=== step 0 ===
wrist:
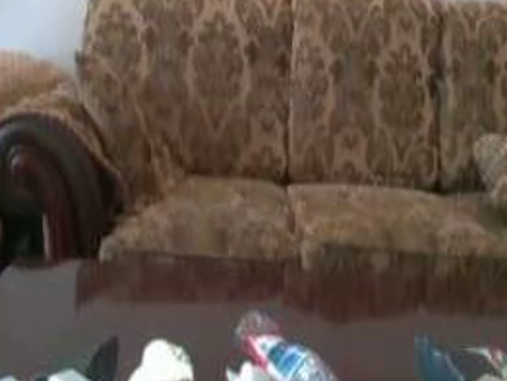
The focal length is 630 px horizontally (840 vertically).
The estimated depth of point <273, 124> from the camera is 2.05 m.
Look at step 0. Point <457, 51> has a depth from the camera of 2.07 m.
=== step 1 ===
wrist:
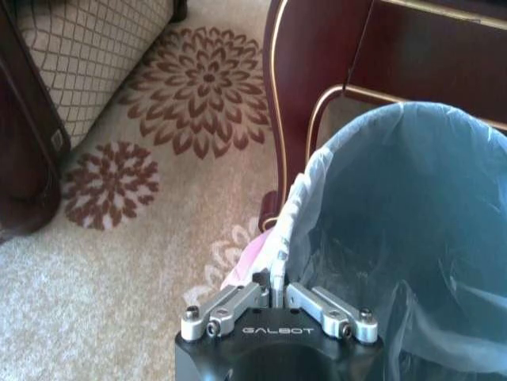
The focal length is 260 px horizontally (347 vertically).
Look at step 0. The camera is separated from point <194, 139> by 2.02 m.
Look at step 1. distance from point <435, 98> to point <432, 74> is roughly 0.03 m
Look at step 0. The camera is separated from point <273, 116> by 2.06 m.
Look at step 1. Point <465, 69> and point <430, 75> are 0.04 m apart.
